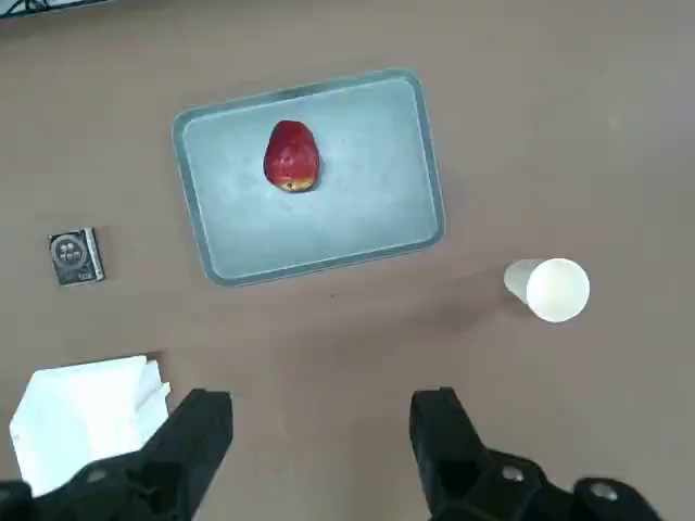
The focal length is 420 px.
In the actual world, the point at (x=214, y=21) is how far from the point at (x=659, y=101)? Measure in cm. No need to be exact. 63
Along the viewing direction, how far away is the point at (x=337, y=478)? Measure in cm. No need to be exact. 65
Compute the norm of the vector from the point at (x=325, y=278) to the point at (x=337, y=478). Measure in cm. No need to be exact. 31
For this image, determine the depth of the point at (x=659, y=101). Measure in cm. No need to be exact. 59
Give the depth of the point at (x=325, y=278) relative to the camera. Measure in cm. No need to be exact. 61
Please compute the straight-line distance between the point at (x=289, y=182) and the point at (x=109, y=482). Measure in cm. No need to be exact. 46
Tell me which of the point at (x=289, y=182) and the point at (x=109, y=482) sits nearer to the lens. point at (x=109, y=482)
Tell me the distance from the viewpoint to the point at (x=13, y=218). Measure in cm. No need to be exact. 59
